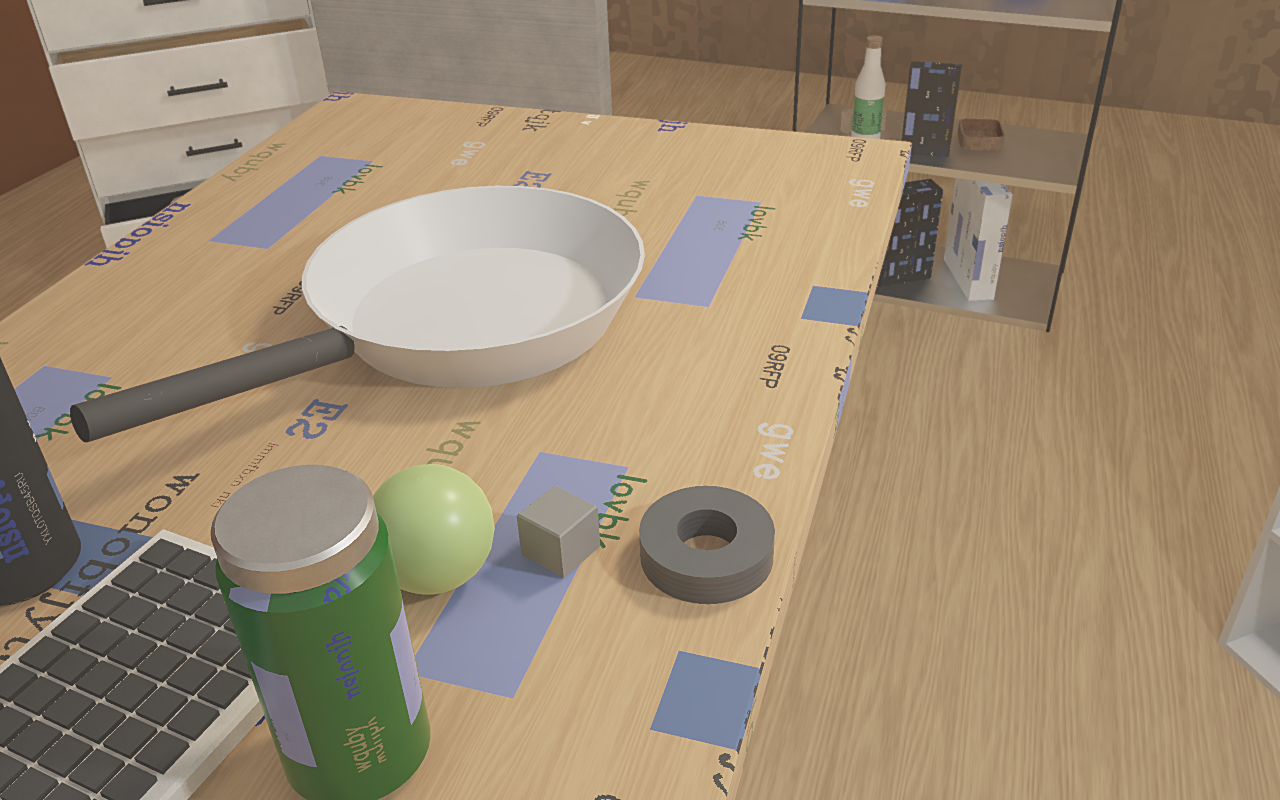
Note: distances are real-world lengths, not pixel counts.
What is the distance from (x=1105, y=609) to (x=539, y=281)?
1.25 meters

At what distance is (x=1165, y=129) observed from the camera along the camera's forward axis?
3.21 metres

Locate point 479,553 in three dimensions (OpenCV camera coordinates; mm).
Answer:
(-81, 77, 561)

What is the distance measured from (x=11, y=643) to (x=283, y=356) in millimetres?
216

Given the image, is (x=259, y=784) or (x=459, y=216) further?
(x=459, y=216)

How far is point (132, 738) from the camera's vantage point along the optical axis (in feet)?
1.62

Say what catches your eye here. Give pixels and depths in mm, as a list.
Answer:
- jar (323,630): 414 mm

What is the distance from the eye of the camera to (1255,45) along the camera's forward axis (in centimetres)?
312.6

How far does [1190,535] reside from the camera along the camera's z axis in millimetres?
1844

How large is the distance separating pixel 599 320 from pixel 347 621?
0.36 m

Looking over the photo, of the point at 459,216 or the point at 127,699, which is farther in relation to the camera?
the point at 459,216

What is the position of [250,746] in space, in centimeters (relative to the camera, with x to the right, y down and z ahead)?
(-17.8, 15.8, 50.8)

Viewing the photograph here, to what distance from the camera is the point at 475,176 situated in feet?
3.31

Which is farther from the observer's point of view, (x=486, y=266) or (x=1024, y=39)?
(x=1024, y=39)

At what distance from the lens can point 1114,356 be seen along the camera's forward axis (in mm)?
2278

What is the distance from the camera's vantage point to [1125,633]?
167.7 centimetres

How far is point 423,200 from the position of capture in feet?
2.87

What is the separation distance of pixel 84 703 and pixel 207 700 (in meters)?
0.06
